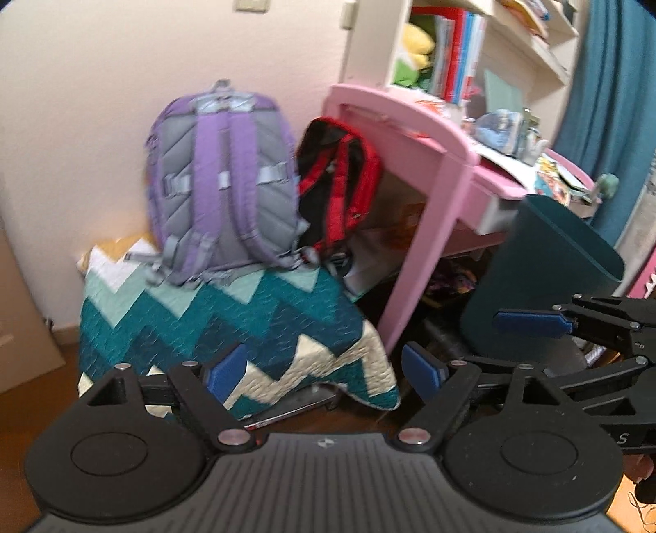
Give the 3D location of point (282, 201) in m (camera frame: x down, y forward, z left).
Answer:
(-0.159, 0.676, 0.096)

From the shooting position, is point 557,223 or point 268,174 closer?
point 557,223

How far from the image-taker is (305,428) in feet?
2.507

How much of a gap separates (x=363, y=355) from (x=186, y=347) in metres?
0.357

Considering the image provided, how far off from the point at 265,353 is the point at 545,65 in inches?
57.07

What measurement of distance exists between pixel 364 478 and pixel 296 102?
829 millimetres

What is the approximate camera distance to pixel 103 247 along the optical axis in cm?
64.2

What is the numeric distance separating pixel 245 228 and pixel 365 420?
62.0 centimetres

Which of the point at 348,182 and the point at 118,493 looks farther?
the point at 348,182

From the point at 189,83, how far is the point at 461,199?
632mm

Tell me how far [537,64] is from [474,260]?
3.778ft

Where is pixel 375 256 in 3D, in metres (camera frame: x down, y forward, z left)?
(-0.051, 0.989, -0.163)

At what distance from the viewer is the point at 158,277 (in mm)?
594

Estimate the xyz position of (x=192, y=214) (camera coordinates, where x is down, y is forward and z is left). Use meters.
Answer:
(-0.118, 0.576, 0.268)

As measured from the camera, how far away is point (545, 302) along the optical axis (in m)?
0.367

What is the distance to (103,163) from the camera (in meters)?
0.561

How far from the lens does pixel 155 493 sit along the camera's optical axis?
37 millimetres

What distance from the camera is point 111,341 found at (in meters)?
0.457

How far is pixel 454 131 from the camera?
0.438 m

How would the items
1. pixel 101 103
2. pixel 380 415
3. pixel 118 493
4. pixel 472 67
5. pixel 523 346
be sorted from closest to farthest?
pixel 118 493 → pixel 523 346 → pixel 101 103 → pixel 472 67 → pixel 380 415

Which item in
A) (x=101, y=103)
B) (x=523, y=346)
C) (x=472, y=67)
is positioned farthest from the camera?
(x=472, y=67)

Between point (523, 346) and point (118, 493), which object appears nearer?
point (118, 493)

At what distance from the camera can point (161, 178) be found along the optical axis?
0.553 metres
